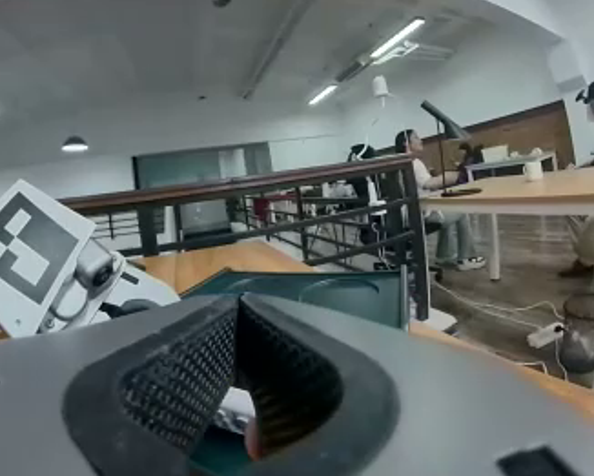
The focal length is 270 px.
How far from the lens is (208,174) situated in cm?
588.1

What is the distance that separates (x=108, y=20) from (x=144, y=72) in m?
1.477

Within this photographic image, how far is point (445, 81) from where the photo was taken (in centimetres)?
423.6

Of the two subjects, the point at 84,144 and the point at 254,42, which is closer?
the point at 254,42

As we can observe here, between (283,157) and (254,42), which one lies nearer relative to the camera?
(254,42)

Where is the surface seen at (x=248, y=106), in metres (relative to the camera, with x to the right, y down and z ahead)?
(-1.052, -2.983, 5.749)

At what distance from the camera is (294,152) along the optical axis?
6.445 meters

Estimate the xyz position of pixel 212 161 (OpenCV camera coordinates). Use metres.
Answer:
(-1.899, -1.684, 5.846)

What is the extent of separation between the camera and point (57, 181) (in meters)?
4.387

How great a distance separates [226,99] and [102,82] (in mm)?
2773

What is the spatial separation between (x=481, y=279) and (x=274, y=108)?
5465mm

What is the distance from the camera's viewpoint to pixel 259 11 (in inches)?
114.54

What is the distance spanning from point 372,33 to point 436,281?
411.7 cm

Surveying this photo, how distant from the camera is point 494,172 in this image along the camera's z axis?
12.956ft

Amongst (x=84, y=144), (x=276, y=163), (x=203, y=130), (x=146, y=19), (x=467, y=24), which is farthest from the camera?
(x=276, y=163)

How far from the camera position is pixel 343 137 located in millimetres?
6926

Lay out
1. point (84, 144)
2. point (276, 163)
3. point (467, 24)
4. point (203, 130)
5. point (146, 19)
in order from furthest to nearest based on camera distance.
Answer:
point (276, 163)
point (203, 130)
point (84, 144)
point (467, 24)
point (146, 19)

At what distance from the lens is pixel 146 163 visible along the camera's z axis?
207.15 inches

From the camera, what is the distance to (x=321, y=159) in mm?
6773

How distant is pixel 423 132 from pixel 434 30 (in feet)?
6.305

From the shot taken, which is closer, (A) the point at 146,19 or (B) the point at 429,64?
(A) the point at 146,19

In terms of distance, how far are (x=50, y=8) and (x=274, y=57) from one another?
3.628 metres

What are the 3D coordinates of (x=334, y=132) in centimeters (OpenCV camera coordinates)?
(103.3, -264.8, 678.1)
